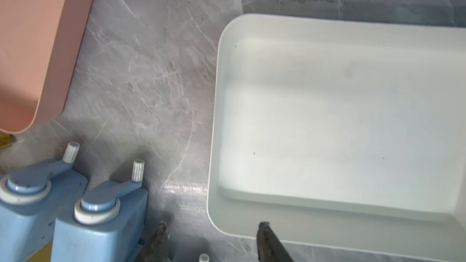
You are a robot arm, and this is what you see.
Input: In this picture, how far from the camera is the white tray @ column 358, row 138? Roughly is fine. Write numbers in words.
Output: Eight inches.
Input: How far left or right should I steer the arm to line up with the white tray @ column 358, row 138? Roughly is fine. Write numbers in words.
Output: Six inches to the right.
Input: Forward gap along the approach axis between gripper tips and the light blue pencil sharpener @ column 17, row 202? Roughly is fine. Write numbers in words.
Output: Two inches.
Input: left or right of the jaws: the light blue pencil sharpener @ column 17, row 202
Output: Left.
